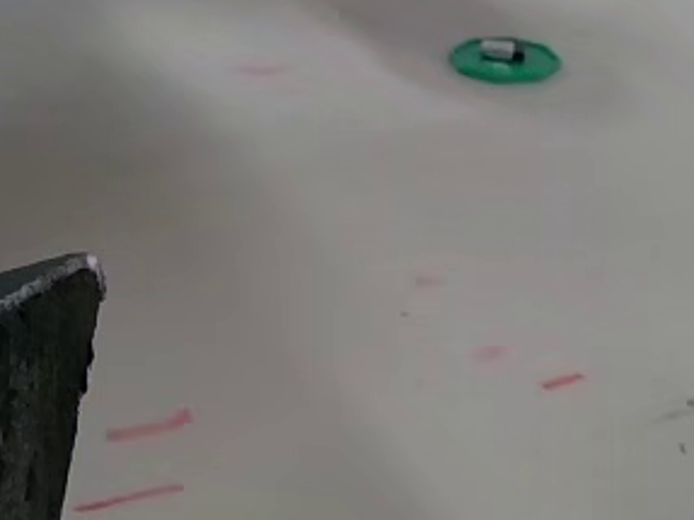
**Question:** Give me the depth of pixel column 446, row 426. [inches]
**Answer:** About 8.8 in

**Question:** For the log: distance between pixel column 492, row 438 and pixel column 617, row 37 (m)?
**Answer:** About 0.288 m

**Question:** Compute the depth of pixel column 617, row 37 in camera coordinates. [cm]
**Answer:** About 44.8 cm

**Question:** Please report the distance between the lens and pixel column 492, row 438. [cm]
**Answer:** About 22.0 cm

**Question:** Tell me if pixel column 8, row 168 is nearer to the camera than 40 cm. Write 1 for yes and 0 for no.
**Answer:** 1

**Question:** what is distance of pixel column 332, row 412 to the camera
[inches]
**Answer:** About 8.9 in

